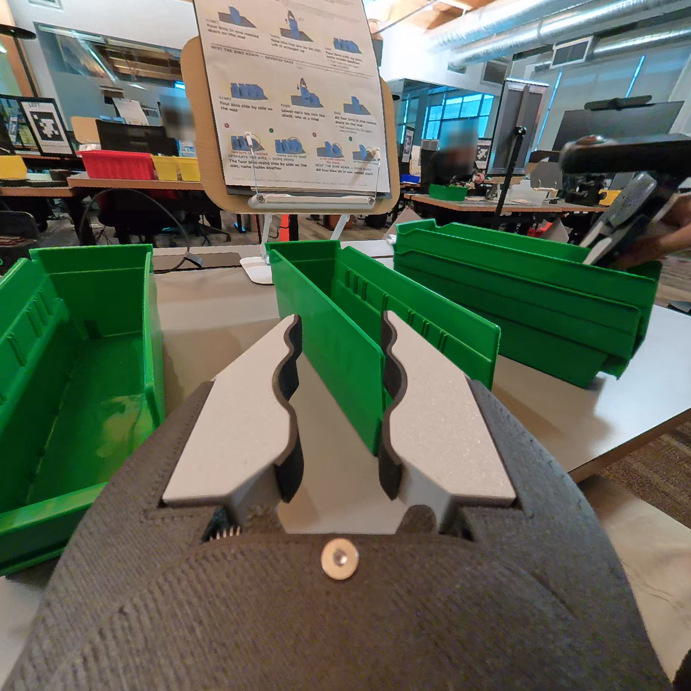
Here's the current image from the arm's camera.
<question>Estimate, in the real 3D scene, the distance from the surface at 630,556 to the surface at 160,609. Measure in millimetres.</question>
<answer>380 mm</answer>
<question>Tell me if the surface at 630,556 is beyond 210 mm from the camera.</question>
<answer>Yep</answer>
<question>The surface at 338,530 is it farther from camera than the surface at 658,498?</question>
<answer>Nope</answer>
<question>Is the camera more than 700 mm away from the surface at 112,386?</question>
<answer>Nope</answer>
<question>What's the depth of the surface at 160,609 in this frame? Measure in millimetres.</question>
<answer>44 mm</answer>
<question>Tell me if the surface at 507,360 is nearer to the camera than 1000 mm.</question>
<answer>Yep</answer>
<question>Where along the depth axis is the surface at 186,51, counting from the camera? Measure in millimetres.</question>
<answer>425 mm</answer>
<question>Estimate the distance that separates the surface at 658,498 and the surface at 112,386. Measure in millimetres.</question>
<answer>1574 mm</answer>
